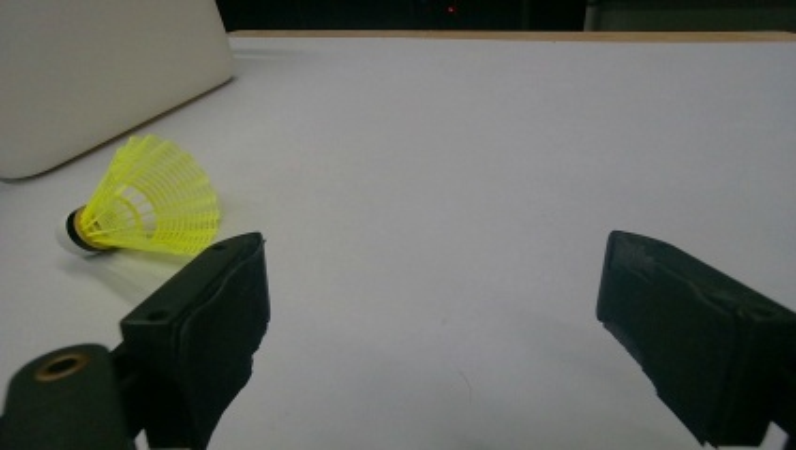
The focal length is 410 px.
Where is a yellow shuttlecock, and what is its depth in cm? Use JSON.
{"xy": [151, 210], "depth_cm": 22.1}
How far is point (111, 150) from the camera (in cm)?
34.2
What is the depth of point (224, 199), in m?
0.257
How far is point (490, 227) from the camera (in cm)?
20.5
